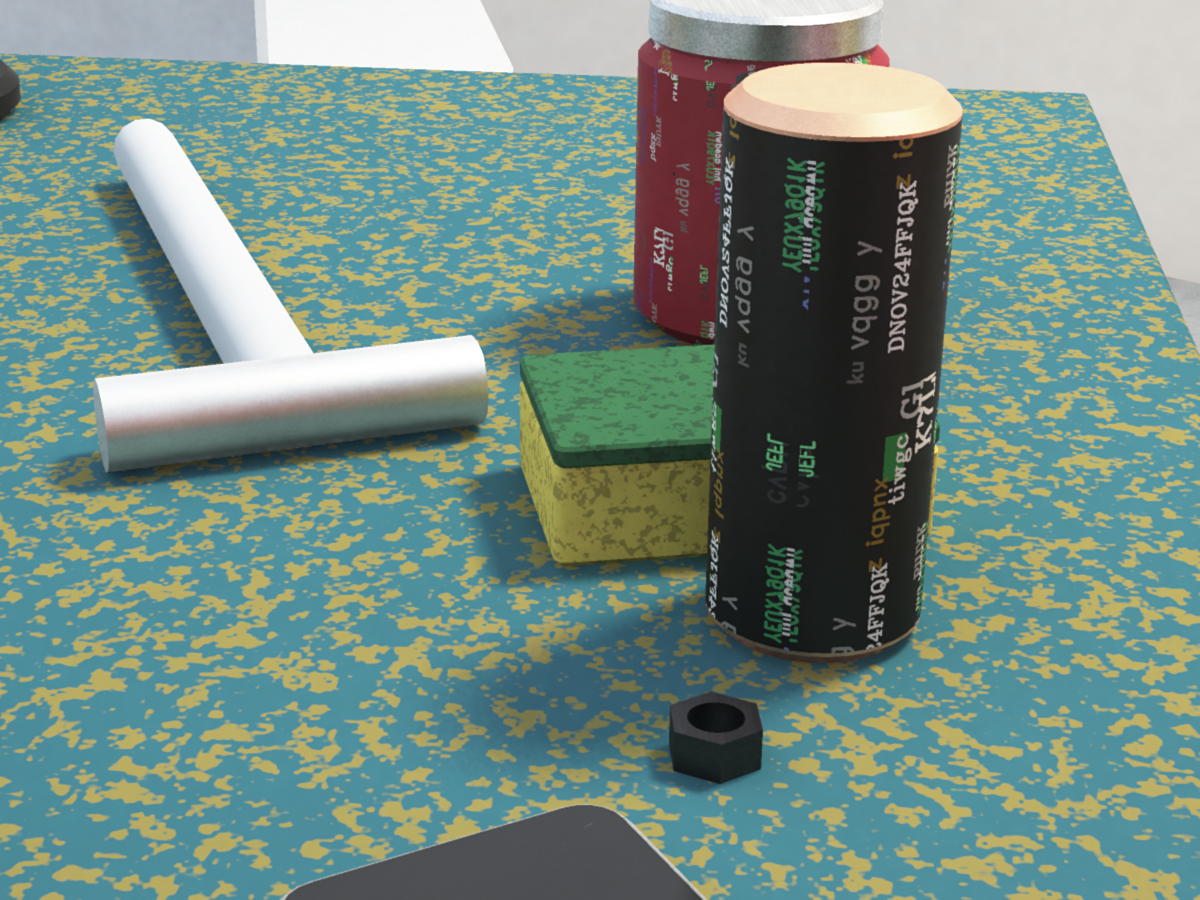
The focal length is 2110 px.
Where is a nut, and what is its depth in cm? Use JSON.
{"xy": [715, 737], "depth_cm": 45.3}
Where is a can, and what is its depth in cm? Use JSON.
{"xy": [828, 355], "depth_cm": 46.7}
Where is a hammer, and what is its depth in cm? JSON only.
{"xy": [260, 349], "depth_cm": 62.0}
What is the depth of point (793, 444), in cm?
47.7
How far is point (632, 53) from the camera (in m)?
3.274
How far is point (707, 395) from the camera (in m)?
0.565
